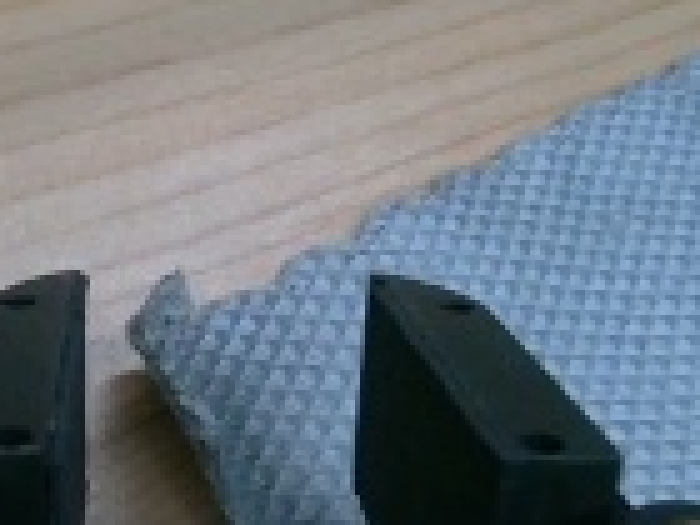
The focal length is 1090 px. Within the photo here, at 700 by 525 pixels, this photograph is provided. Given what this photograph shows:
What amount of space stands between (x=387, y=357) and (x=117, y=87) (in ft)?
0.216

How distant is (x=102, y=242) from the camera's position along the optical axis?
4.97 inches

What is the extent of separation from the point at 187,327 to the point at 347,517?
2.4 centimetres

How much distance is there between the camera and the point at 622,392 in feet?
0.467

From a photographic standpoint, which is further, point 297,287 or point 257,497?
point 297,287

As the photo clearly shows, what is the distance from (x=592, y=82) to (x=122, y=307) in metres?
0.089

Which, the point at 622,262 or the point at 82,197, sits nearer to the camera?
the point at 82,197

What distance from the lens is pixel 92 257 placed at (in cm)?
12.5

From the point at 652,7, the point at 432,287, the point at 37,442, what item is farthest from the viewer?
the point at 652,7

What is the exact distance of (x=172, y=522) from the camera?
4.10 inches

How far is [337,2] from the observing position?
165 mm

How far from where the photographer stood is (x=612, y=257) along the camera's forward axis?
0.507 ft

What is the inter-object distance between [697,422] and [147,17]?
0.088 m

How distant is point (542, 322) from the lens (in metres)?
0.143

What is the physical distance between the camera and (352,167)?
0.147m

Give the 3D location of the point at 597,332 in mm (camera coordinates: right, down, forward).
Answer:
(30, 9, 147)

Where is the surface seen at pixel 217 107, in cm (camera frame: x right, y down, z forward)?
(-1.8, -2.1, 14.5)

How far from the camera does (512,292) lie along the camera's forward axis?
0.144 meters

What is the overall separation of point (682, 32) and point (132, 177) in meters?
0.100

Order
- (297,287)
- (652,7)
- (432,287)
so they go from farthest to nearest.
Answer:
(652,7) → (297,287) → (432,287)

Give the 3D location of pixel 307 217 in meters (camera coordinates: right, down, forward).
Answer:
(-0.006, -0.006, 0.140)

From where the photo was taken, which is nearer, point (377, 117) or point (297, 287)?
point (297, 287)

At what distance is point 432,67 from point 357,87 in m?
0.013
